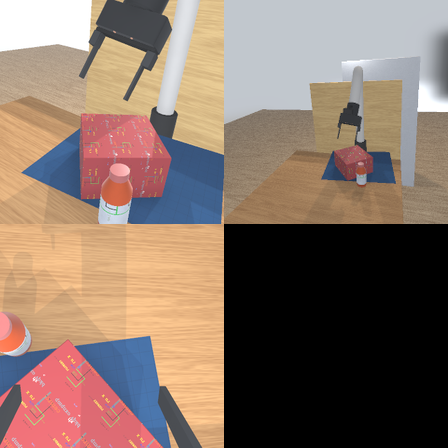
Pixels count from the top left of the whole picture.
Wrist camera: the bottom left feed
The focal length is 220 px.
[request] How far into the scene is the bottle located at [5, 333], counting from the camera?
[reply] 22.5 cm
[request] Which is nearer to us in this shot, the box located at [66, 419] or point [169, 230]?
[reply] The box located at [66, 419]
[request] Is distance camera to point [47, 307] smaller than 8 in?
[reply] No
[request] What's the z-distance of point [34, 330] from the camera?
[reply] 34.9 cm
